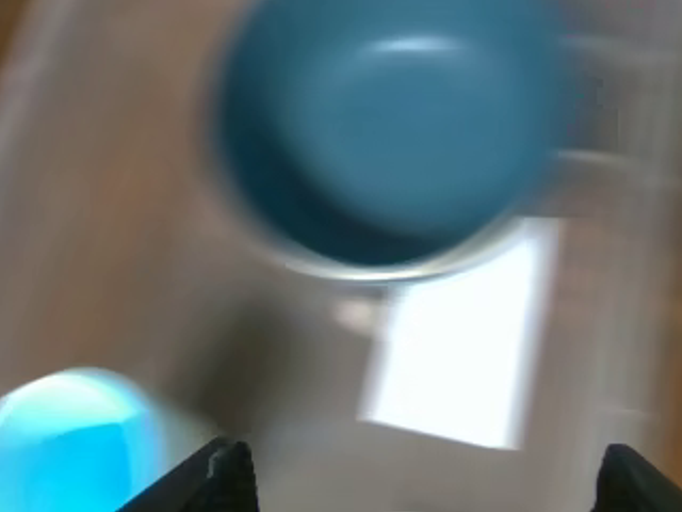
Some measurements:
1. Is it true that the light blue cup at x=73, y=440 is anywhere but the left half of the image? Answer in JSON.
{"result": "no"}
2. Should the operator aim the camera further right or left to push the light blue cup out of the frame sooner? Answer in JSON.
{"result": "right"}
